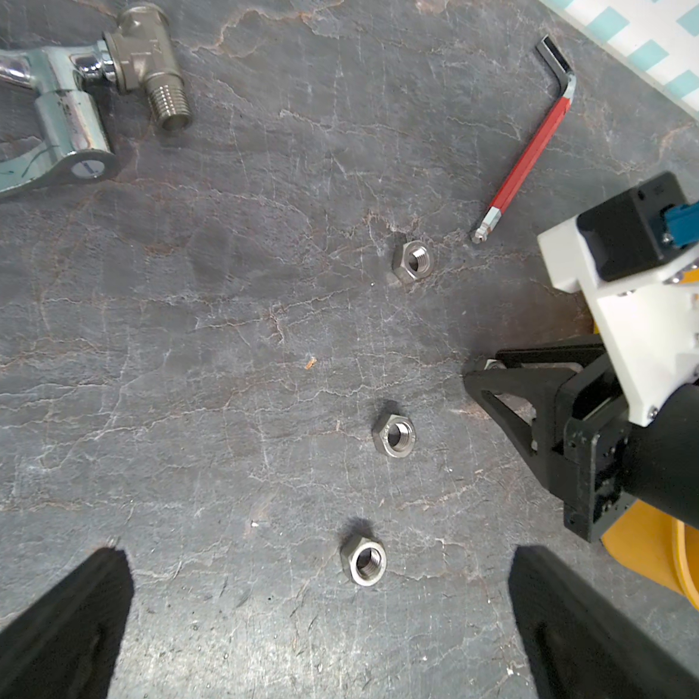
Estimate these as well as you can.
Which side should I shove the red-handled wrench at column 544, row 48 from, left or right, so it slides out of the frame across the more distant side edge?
right

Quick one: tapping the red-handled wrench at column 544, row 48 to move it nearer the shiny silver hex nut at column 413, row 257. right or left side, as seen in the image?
right

